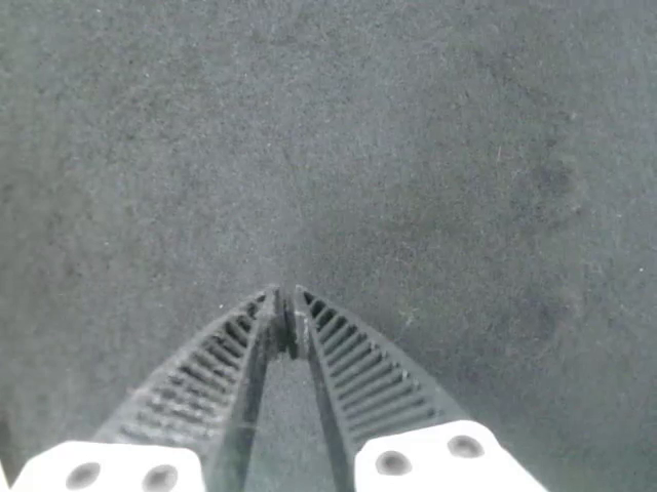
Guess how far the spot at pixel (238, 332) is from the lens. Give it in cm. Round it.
It's about 11 cm away.
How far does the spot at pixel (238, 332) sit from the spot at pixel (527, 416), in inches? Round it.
Approximately 4 in.
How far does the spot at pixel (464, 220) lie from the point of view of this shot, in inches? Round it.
It's roughly 6 in from the lens.
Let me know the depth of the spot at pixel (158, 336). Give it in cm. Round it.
15 cm from the camera.
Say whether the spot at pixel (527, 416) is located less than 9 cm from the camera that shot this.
No.
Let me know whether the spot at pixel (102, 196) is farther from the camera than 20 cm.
No.
